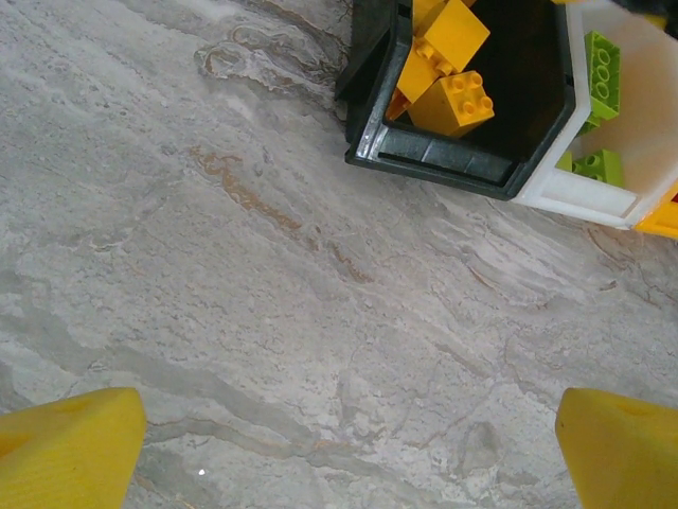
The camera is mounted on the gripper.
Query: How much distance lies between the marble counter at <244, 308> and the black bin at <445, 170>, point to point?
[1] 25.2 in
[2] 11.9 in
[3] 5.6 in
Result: [3]
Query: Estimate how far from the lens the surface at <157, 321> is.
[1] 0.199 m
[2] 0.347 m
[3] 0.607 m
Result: [1]
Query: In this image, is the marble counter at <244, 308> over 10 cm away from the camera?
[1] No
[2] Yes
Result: [2]
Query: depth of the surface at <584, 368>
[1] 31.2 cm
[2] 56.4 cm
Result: [1]
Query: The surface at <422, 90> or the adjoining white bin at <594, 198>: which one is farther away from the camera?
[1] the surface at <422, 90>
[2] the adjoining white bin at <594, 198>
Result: [2]
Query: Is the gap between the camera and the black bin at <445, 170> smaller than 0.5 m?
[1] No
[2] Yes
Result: [2]
